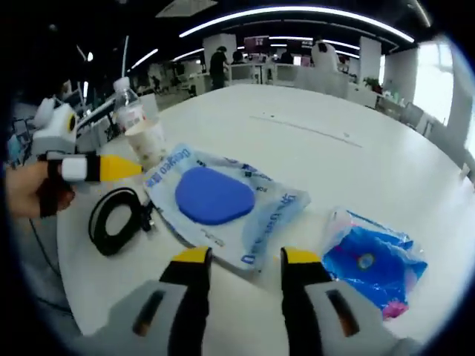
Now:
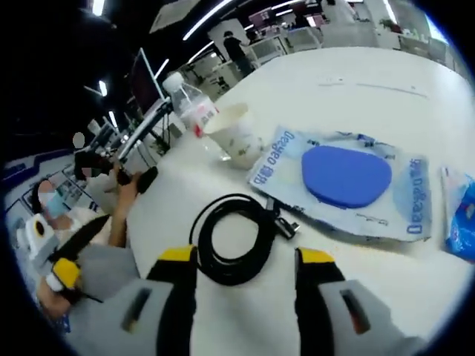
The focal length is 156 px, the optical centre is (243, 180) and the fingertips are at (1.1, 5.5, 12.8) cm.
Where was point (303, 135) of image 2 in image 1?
[196, 155]
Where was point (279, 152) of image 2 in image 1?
[171, 165]
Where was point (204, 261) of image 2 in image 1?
[95, 232]
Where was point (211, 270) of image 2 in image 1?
[96, 240]
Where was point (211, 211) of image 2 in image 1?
[111, 197]
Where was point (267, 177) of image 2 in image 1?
[155, 182]
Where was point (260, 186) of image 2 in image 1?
[147, 188]
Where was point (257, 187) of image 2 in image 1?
[145, 188]
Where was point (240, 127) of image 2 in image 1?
[146, 137]
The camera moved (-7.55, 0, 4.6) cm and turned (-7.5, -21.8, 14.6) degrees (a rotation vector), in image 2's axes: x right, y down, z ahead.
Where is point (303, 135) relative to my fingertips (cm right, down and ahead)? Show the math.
Same point in image 1: (196, 155)
Lens distortion: too large to triangulate
Estimated depth ≈ 20.3 cm
Right of the camera ≈ 8.4 cm
Down from the camera ≈ -6.3 cm
Offset = (right, down, depth) - fingertips = (8.4, -6.3, 20.3) - (1.1, 5.5, 12.8) = (7.3, -11.8, 7.5) cm
Is that point where the fingertips would close? no
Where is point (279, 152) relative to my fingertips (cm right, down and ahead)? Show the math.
Same point in image 1: (171, 165)
Lens distortion: too large to triangulate
Estimated depth ≈ 20.1 cm
Right of the camera = (x - centre x) · depth / focal length = (279 - 243) · 20.1 / 156 = 4.6 cm
Down from the camera = (y - centre y) · depth / focal length = (152 - 180) · 20.1 / 156 = -3.6 cm
Offset = (right, down, depth) - fingertips = (4.6, -3.6, 20.1) - (1.1, 5.5, 12.8) = (3.5, -9.1, 7.3) cm
Is that point where the fingertips would close? no
